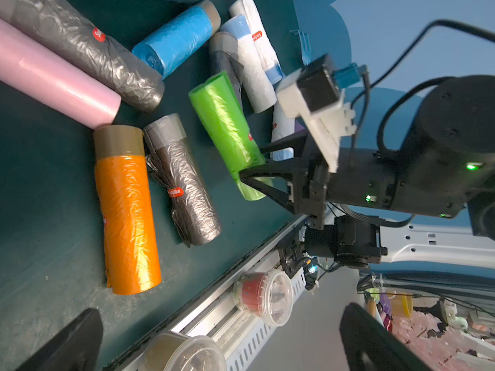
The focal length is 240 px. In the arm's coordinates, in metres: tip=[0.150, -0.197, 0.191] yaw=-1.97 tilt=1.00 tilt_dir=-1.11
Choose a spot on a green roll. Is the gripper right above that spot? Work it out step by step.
Green roll: at (215, 105)
Where the gripper would land: (81, 265)
Gap right in the image: about 0.098 m
Gap up in the image: about 0.159 m
Image right, in the arm's axes = (cos(yaw), sin(yaw)) = (cos(-1.97), sin(-1.97)) = (-0.389, -0.921)
Image up, in the arm's axes = (-sin(yaw), cos(yaw)) = (0.921, -0.389)
Move = gap right * image right + gap up * image up = 0.098 * (-0.389, -0.921) + 0.159 * (0.921, -0.389) = (0.108, -0.152) m
Target = tip + move = (0.150, -0.197) + (0.108, -0.152) = (0.258, -0.349) m
Distance to move = sqrt(0.108^2 + (-0.152)^2) = 0.186 m
Lined up (within 0.02 m)? 0.186 >= 0.02, so no
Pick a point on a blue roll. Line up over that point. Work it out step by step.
Blue roll: at (164, 50)
Where the gripper would land: (81, 265)
Gap right in the image: about 0.045 m
Gap up in the image: about 0.212 m
Image right, in the arm's axes = (cos(yaw), sin(yaw)) = (cos(-1.97), sin(-1.97)) = (-0.389, -0.921)
Image up, in the arm's axes = (-sin(yaw), cos(yaw)) = (0.921, -0.389)
Move = gap right * image right + gap up * image up = 0.045 * (-0.389, -0.921) + 0.212 * (0.921, -0.389) = (0.178, -0.124) m
Target = tip + move = (0.150, -0.197) + (0.178, -0.124) = (0.328, -0.321) m
Distance to move = sqrt(0.178^2 + (-0.124)^2) = 0.217 m
Lined up already (within 0.02 m)? 0.217 >= 0.02, so no
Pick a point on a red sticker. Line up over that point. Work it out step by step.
Red sticker: at (98, 34)
Where the gripper would land: (81, 265)
Gap right in the image: about -0.022 m (as if seen from straight overhead; perspective puts the point's pixel right of the landing spot)
Gap up in the image: about 0.191 m
Image right, in the arm's axes = (cos(yaw), sin(yaw)) = (cos(-1.97), sin(-1.97)) = (-0.389, -0.921)
Image up, in the arm's axes = (-sin(yaw), cos(yaw)) = (0.921, -0.389)
Move = gap right * image right + gap up * image up = -0.022 * (-0.389, -0.921) + 0.191 * (0.921, -0.389) = (0.184, -0.054) m
Target = tip + move = (0.150, -0.197) + (0.184, -0.054) = (0.334, -0.251) m
Distance to move = sqrt(0.184^2 + (-0.054)^2) = 0.192 m
Lined up already (within 0.02 m)? 0.192 >= 0.02, so no
